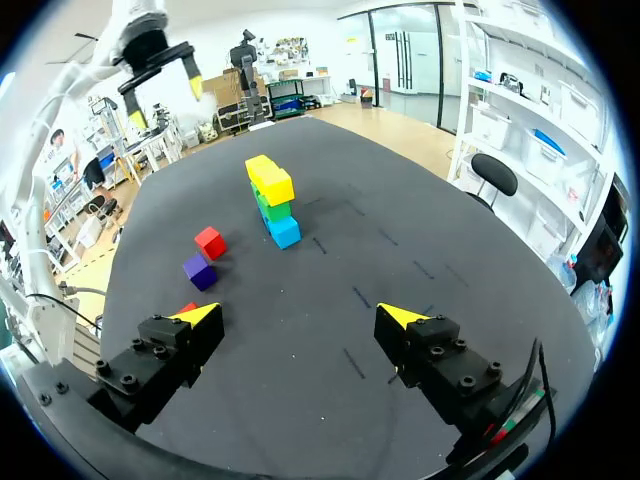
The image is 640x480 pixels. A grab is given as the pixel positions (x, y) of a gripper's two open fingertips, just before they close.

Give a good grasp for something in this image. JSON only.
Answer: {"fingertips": [[188, 287], [218, 264]]}

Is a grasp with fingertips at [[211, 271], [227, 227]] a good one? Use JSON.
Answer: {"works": false, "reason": "blocked"}

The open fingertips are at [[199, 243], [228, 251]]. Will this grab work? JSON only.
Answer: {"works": true}

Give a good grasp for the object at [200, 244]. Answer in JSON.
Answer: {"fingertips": [[188, 253], [240, 242]]}

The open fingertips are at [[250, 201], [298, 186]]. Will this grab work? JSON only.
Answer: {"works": true}

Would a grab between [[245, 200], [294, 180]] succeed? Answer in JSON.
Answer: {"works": true}

